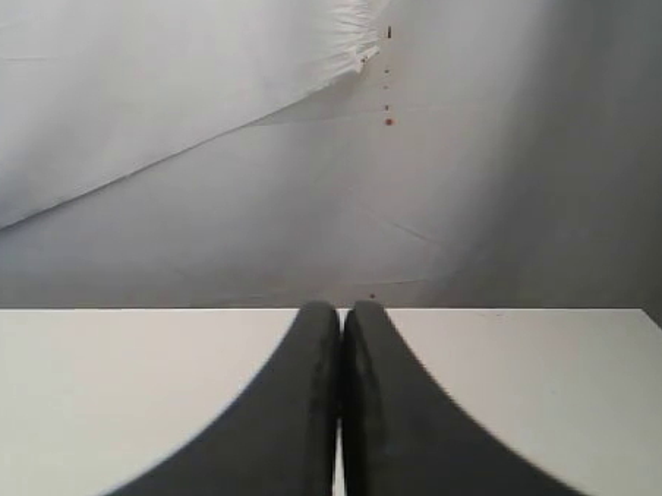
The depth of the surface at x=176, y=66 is 36 inches.
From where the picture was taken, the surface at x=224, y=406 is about 22 inches away.
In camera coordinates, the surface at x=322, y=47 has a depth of 36 inches.
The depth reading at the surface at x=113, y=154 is 38 inches.
